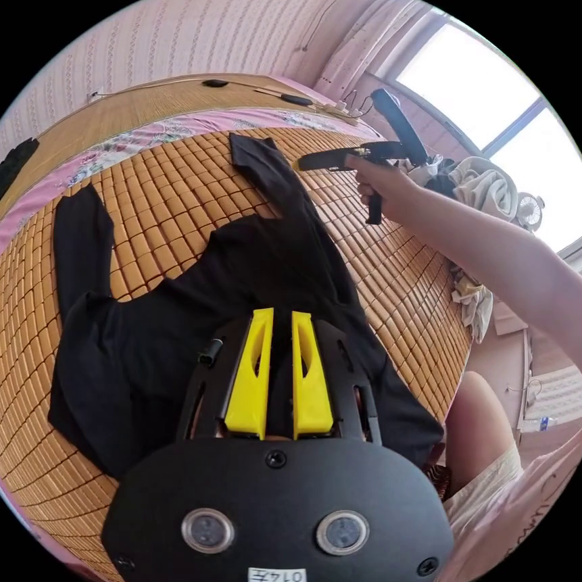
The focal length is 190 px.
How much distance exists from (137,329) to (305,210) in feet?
1.198

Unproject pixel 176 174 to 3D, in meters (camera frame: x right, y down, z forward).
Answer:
(-0.244, -0.259, 0.328)

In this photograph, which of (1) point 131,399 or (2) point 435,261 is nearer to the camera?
(1) point 131,399

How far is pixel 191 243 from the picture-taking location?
28.5 centimetres

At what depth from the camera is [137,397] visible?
0.543ft

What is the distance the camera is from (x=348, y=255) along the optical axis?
1.298 feet

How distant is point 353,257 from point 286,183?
22.4 cm

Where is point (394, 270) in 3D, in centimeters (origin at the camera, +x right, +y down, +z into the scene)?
(25.8, -5.6, 43.8)

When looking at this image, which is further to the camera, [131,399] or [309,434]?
[131,399]

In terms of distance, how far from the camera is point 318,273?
1.061 feet

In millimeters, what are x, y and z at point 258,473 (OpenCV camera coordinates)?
(-9, 50, 37)

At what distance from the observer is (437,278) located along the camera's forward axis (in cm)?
51.9

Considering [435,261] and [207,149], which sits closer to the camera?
[207,149]

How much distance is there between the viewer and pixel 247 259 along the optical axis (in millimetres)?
298

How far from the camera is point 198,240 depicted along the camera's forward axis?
0.291 m

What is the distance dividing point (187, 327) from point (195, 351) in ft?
0.112

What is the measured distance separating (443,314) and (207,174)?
0.727 meters

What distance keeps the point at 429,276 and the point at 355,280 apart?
0.322m

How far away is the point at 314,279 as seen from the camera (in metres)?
0.318

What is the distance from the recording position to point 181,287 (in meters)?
0.246

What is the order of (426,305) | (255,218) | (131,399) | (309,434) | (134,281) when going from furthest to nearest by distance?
(426,305) → (255,218) → (134,281) → (131,399) → (309,434)

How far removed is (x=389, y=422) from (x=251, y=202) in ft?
1.657

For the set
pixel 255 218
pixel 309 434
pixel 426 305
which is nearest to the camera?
pixel 309 434
